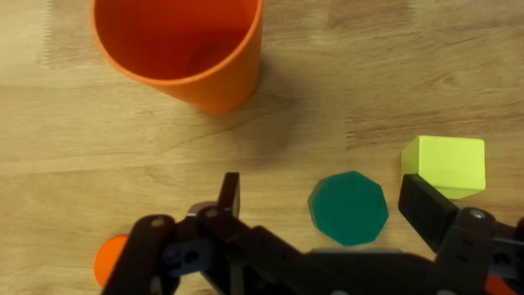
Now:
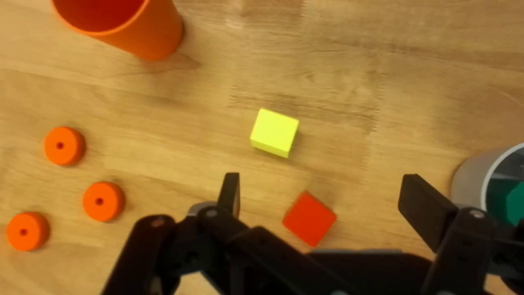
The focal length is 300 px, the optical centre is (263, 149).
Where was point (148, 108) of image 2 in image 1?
hidden
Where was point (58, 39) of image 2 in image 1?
[87, 116]
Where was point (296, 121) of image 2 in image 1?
[481, 141]
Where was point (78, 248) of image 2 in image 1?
out of view
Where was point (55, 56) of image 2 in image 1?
[87, 140]
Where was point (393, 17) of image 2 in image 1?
out of view
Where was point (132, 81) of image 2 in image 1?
[203, 147]
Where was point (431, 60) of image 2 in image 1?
out of view
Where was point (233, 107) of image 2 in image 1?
[356, 147]
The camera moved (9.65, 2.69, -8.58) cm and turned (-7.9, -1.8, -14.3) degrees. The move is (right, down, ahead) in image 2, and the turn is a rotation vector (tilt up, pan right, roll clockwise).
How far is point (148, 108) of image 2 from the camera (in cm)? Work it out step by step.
In image 1: hidden, so can't triangulate
Estimated depth ~ 28.8 cm
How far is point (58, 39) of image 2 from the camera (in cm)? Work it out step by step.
In image 1: (87, 116)
Lens distortion: small
Without the rotation = (87, 116) rotated by (7.9, 1.8, 14.3) degrees = (112, 32)
Disparity in x = 112 - 58 = 54 px
Pixels from centre = 112 - 263 = -151 px
Depth = (focal length * move right - pixels from centre * move ahead) / disparity = (300 * 9.65 - (-151) * (-8.58)) / 54 = (2895 - 1295.58) / 54 = 1599.42 / 54 = 29.6 cm
